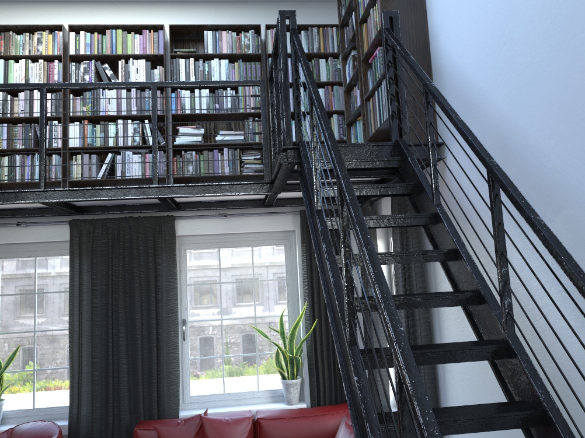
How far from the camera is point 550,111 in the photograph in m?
1.98

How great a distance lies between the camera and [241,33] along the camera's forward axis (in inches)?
190

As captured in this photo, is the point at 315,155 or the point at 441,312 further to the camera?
the point at 441,312

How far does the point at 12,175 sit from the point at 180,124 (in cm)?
152

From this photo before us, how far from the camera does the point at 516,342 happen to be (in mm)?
1797

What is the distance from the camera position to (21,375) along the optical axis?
186 inches

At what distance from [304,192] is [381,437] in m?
1.53

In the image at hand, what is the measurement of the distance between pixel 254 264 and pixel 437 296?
3.16m

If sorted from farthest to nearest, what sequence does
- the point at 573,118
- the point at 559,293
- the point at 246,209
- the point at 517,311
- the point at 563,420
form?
the point at 246,209 → the point at 517,311 → the point at 559,293 → the point at 573,118 → the point at 563,420

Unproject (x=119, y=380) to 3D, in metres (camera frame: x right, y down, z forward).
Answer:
(-1.49, 1.40, 4.54)

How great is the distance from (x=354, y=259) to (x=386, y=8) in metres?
2.07

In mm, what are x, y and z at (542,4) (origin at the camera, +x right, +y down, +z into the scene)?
(978, -837, 1989)

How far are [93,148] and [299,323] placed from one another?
241cm

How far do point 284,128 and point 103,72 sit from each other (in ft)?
8.28

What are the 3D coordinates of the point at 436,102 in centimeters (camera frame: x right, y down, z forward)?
(65, -53, 232)

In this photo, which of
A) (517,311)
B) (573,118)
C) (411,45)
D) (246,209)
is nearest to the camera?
(573,118)

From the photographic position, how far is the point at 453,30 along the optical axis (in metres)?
2.79

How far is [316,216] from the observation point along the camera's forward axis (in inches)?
91.4

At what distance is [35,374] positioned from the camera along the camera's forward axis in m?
4.73

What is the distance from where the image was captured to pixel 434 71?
3.10 meters

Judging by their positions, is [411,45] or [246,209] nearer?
[411,45]

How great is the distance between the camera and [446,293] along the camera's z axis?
202cm

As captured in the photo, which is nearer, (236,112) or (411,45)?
(411,45)
